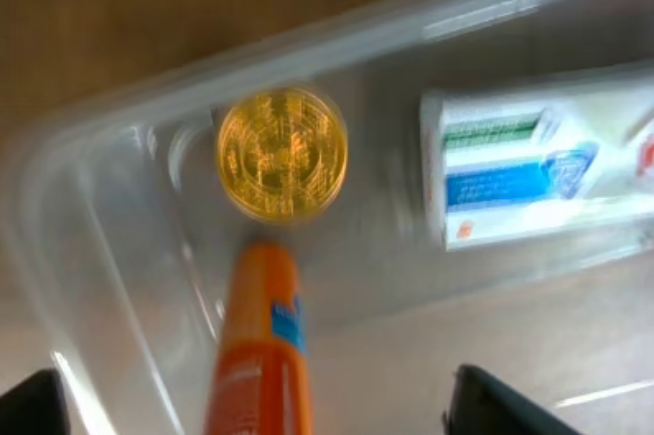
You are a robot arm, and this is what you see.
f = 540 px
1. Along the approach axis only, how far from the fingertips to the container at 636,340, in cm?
About 11.7 cm
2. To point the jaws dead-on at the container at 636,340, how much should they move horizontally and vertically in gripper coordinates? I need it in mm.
Right by 169 mm, down by 87 mm
